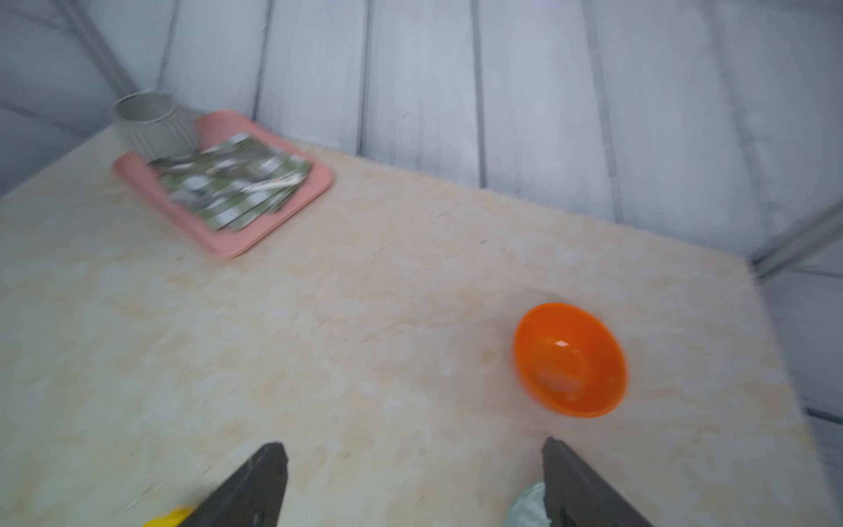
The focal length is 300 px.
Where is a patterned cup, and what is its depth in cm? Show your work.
Pixel: (156, 127)
Edges: (149, 91), (160, 157)
Size in the image = √((160 − 149)² + (157 − 91)²) = 67 px
Actual size ≈ 10.1 cm
Distance from the camera = focal length × actual size ÷ size in the image = 300 × 10.1 ÷ 67 = 45.2 cm
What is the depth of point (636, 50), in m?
0.39
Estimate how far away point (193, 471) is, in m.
0.27
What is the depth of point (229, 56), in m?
0.53
